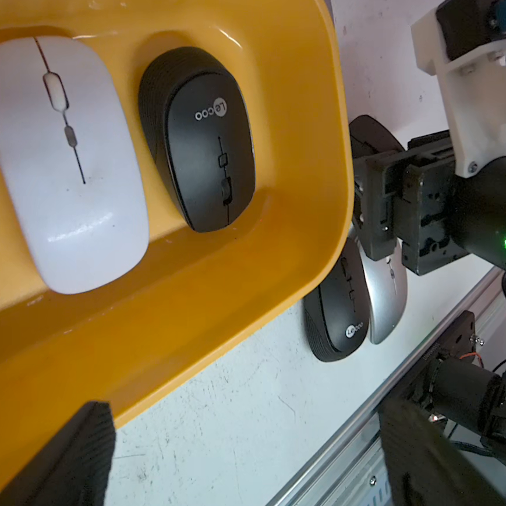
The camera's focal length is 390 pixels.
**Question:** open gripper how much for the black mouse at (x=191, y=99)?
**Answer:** 0.057 metres

